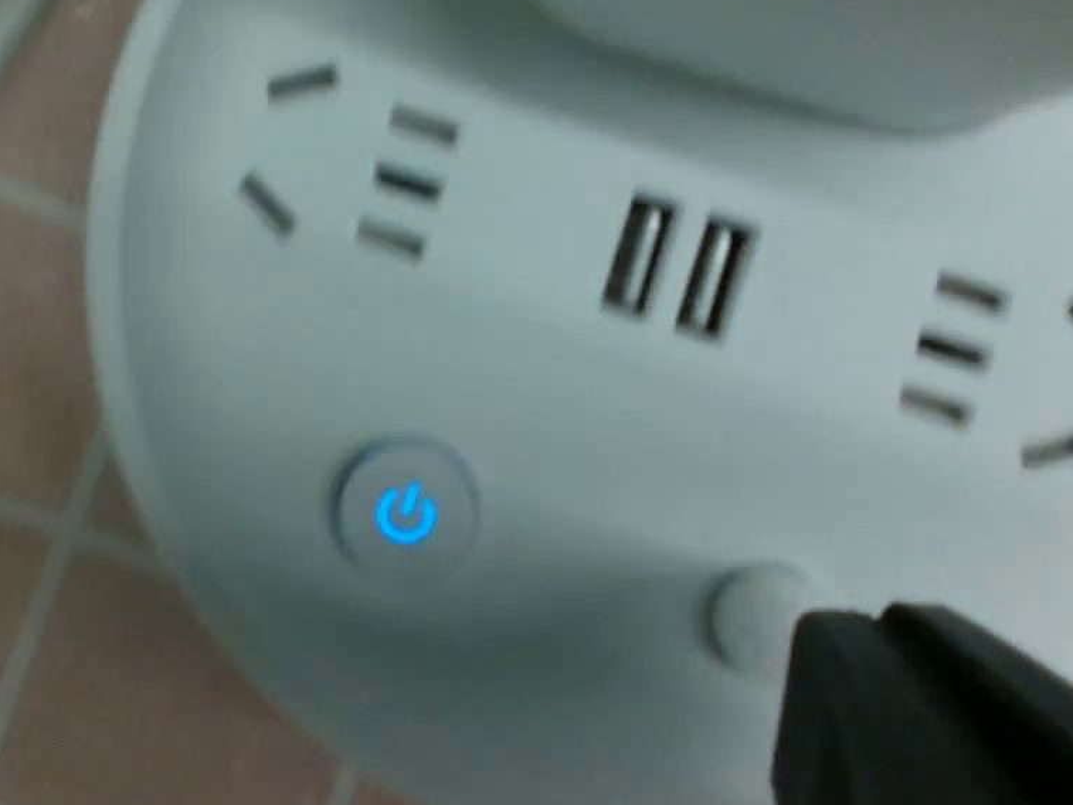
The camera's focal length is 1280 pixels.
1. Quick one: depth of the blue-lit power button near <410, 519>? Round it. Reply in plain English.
14 centimetres.
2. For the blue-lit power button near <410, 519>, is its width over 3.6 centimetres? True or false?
false
